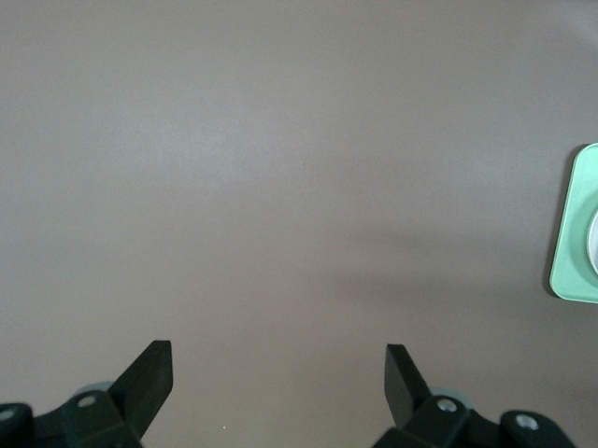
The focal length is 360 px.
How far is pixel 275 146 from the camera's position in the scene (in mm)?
617

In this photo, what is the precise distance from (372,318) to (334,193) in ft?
0.760

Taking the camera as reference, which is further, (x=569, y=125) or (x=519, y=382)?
(x=519, y=382)

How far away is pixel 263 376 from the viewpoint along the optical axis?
2.176 ft

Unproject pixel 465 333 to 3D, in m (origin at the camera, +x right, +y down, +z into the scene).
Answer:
(0.291, 0.188, 0.639)

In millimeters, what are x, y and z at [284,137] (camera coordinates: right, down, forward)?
(-30, -154, 615)

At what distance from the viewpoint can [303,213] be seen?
2.061 feet

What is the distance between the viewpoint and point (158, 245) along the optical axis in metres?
0.644

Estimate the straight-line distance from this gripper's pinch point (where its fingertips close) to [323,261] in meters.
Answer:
0.474

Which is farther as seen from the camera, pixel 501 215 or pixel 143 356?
pixel 501 215

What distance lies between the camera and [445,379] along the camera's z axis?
649 mm

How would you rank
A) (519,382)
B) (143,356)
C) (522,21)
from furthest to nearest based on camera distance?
(519,382)
(522,21)
(143,356)

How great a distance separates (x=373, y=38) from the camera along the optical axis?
1.942 feet

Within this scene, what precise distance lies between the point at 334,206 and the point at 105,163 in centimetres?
40.9

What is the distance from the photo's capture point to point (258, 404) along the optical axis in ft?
2.197

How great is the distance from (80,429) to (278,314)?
563mm

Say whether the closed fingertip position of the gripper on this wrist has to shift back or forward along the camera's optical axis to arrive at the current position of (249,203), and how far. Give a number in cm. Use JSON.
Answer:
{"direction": "forward", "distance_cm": 46.5}

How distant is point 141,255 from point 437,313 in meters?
0.537

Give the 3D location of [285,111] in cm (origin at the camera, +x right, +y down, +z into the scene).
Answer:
(-2.8, -19.7, 61.0)

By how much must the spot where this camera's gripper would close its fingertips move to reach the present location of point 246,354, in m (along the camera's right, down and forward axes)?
(-0.091, 0.168, 0.496)

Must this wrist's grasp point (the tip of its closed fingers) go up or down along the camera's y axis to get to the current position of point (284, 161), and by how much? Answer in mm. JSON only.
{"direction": "up", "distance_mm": 175}

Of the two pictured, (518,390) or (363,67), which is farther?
(518,390)

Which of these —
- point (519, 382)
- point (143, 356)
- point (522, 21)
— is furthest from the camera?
point (519, 382)

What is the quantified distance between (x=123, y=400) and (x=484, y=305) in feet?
2.120

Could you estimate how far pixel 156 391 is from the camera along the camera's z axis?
0.450ft

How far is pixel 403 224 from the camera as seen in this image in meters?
0.623

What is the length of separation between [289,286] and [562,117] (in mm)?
539
